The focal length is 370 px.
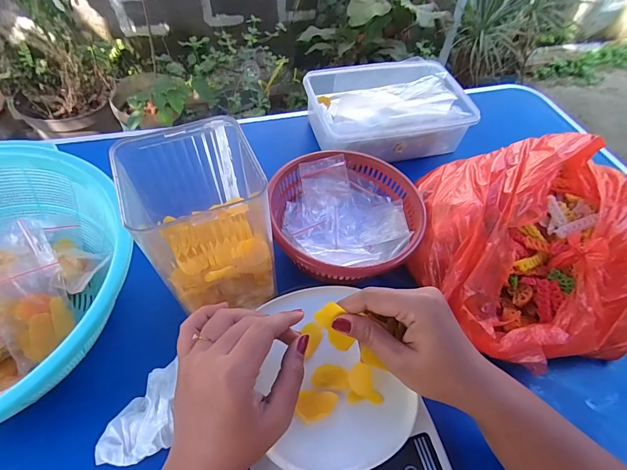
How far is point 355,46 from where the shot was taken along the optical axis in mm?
1494

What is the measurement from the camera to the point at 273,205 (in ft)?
1.358

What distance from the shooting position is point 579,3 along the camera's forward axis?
2.087m

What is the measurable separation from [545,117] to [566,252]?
0.398 metres

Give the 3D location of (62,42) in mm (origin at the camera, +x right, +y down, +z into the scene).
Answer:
(-826, -632, 1202)

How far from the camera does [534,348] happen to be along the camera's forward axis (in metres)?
0.321

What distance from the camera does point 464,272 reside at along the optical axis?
366 mm

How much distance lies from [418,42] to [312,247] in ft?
6.303

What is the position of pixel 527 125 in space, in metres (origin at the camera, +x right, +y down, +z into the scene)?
(0.405, -0.207, 0.693)

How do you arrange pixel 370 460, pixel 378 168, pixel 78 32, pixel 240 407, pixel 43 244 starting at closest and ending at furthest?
pixel 240 407, pixel 370 460, pixel 43 244, pixel 378 168, pixel 78 32

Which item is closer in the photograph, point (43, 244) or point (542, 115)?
point (43, 244)

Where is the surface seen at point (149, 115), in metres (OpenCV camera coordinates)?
(-0.604, -0.442, 1.347)

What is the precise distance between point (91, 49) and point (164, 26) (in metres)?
0.572

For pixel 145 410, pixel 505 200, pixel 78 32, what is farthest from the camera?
pixel 78 32

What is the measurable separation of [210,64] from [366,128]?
0.926 meters

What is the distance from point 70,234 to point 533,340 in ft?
1.652

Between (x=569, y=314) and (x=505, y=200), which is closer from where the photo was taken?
(x=569, y=314)

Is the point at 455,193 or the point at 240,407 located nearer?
the point at 240,407

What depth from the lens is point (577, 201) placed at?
412mm

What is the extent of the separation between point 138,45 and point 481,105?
1640 millimetres

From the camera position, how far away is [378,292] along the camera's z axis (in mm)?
280

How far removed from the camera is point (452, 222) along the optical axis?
390 mm

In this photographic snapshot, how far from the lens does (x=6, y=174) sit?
40.2 cm
